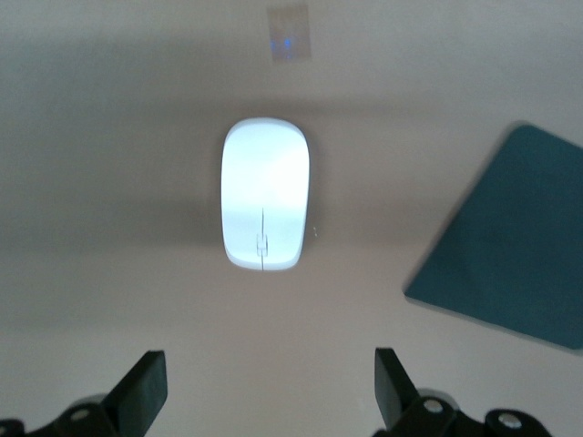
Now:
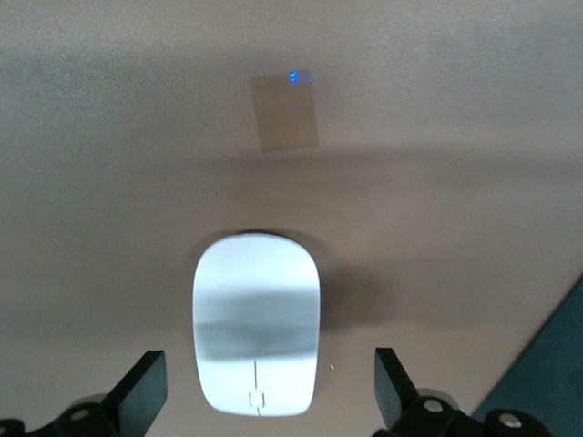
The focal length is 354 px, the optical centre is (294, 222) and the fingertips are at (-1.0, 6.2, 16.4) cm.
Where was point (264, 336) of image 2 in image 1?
[270, 194]
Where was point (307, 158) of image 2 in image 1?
[303, 69]
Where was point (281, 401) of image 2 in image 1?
[280, 244]
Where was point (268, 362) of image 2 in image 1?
[272, 210]
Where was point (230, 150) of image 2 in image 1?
[250, 59]
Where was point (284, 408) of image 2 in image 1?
[281, 255]
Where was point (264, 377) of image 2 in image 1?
[268, 221]
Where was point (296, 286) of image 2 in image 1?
[293, 158]
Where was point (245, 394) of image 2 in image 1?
[254, 236]
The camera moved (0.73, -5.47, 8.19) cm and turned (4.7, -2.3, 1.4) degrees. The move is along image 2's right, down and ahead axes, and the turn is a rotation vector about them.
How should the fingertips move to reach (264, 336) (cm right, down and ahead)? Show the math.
Same point in image 1: (270, 194)
Lens distortion: small
Corrected for the turn = (270, 194) rotated by (-4.7, 2.3, -1.4) degrees = (284, 224)
Shift in y = 224 - 336 = -112 px
Pixels from centre = 224 - 222 = 2 px
Depth = (focal length * move down - pixels from centre * move ahead) / shift = (354 * (-5.47) - 2 * 8.19) / (-112) = (-1936.38 - 16.38) / (-112) = -1952.76 / (-112) = 17.4 cm
Right of the camera = (x - centre x) * depth / focal length = (264 - 294) * 17.4 / 354 = -1.5 cm
Down from the camera = (y - centre y) * depth / focal length = (336 - 222) * 17.4 / 354 = 5.6 cm
From the fingertips = (right, down, depth) - fingertips = (-1.5, 5.6, 17.4) - (-1.0, 6.2, 16.4) = (-0.5, -0.6, 1.0) cm
Is that point where the fingertips would close? maybe
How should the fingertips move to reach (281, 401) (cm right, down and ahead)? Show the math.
Same point in image 1: (280, 244)
Lens distortion: small
Corrected for the turn = (280, 244) rotated by (-4.7, 2.3, -1.4) degrees = (295, 274)
Shift in y = 274 - 401 = -127 px
Pixels from centre = 274 - 222 = 52 px
Depth = (focal length * move down - pixels from centre * move ahead) / shift = (354 * (-5.47) - 52 * 8.19) / (-127) = (-1936.38 - 425.88) / (-127) = -2362.26 / (-127) = 18.6 cm
Right of the camera = (x - centre x) * depth / focal length = (281 - 294) * 18.6 / 354 = -0.7 cm
Down from the camera = (y - centre y) * depth / focal length = (401 - 222) * 18.6 / 354 = 9.4 cm
From the fingertips = (right, down, depth) - fingertips = (-0.7, 9.4, 18.6) - (-1.0, 6.2, 16.4) = (0.3, 3.2, 2.2) cm
Is that point where the fingertips would close? no
